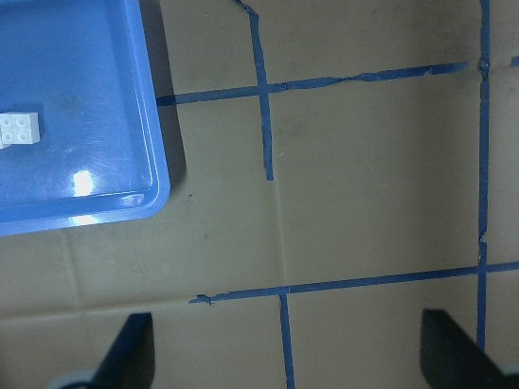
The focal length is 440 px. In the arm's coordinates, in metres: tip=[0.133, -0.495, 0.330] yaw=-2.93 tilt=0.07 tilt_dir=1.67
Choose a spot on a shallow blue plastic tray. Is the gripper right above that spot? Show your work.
Shallow blue plastic tray: at (46, 38)
Going straight down, the gripper lands at: (266, 164)
Gap right in the image ≈ -0.229 m
Gap up in the image ≈ 0.139 m
Image right, in the arm's axes = (cos(yaw), sin(yaw)) = (cos(-2.93), sin(-2.93)) = (-0.978, -0.210)
Image up, in the arm's axes = (-sin(yaw), cos(yaw)) = (0.210, -0.978)
Move = gap right × image right + gap up × image up = -0.229 × (-0.978, -0.210) + 0.139 × (0.210, -0.978) = (0.253, -0.088) m
New position = tip + move = (0.133, -0.495) + (0.253, -0.088) = (0.386, -0.583) m
Distance to move = √(0.253² + (-0.088)²) = 0.268 m
Lined up (within 0.02 m)? 0.268 ≥ 0.02, so no
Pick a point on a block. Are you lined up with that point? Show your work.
Block: at (19, 126)
Going straight down, the gripper lands at: (266, 164)
Gap right in the image ≈ -0.260 m
Gap up in the image ≈ 0.048 m
Image right, in the arm's axes = (cos(yaw), sin(yaw)) = (cos(-2.93), sin(-2.93)) = (-0.978, -0.210)
Image up, in the arm's axes = (-sin(yaw), cos(yaw)) = (0.210, -0.978)
Move = gap right × image right + gap up × image up = -0.260 × (-0.978, -0.210) + 0.048 × (0.210, -0.978) = (0.264, 0.008) m
New position = tip + move = (0.133, -0.495) + (0.264, 0.008) = (0.397, -0.487) m
Distance to move = √(0.264² + 0.008²) = 0.264 m
Lined up (within 0.02 m)? 0.264 ≥ 0.02, so no
